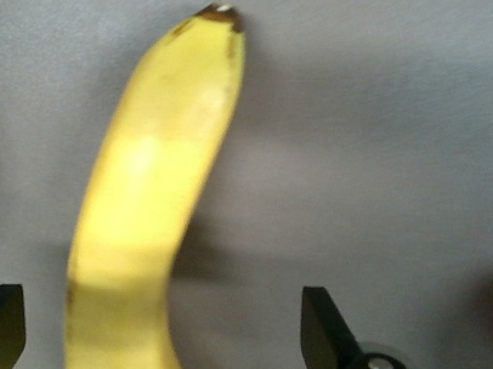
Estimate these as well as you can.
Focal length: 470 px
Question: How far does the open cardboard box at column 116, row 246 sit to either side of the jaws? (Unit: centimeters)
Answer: I don't see the open cardboard box anywhere in the frame.

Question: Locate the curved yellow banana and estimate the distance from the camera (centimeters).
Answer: column 145, row 227, 14.9 cm

